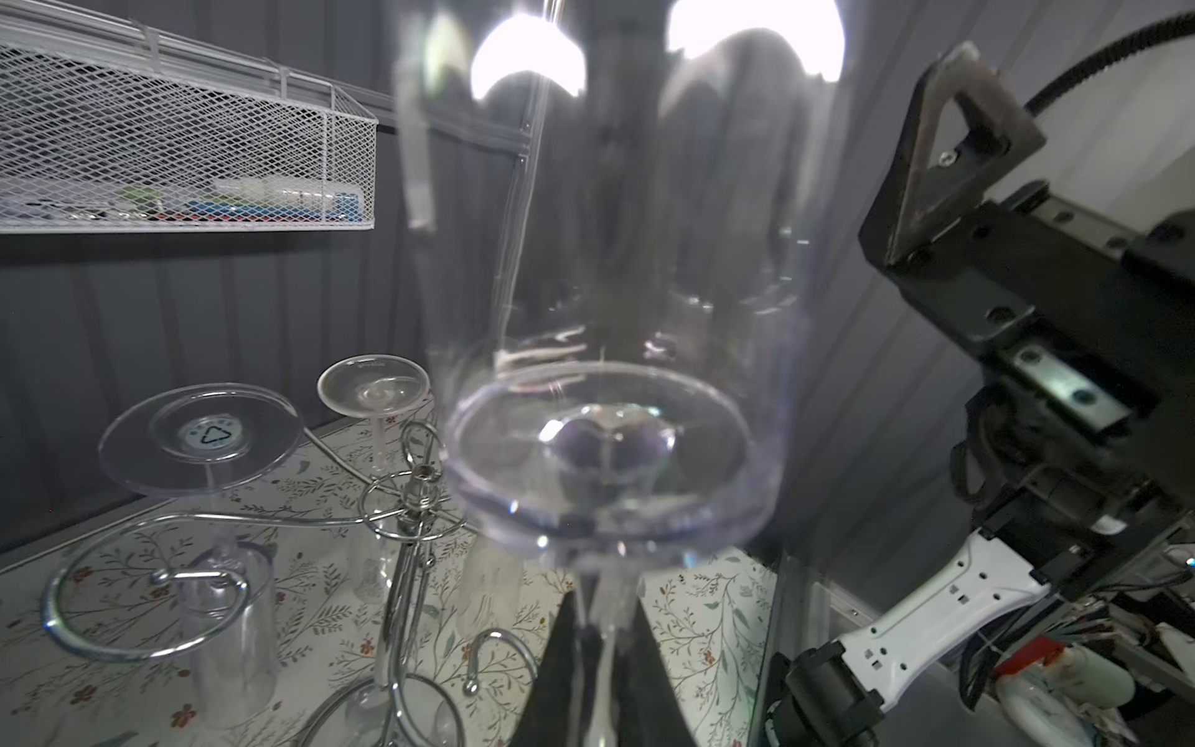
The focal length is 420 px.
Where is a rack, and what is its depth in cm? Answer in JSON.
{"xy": [159, 131], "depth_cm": 32.9}
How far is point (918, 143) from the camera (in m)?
0.149
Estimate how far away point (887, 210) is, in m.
0.176
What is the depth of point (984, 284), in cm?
16.9
